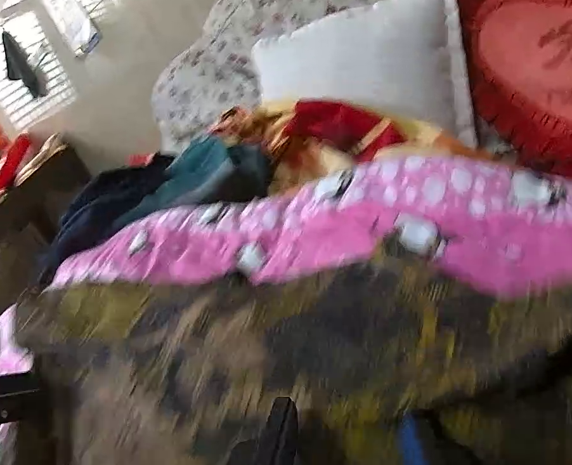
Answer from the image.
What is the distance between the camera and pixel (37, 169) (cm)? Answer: 158.3 centimetres
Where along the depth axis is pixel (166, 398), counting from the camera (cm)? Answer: 17.3 centimetres
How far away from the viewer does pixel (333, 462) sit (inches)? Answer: 4.3 inches
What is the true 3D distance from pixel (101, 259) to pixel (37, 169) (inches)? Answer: 57.4 inches
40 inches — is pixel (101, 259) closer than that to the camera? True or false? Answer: true
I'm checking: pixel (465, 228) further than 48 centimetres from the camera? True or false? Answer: false
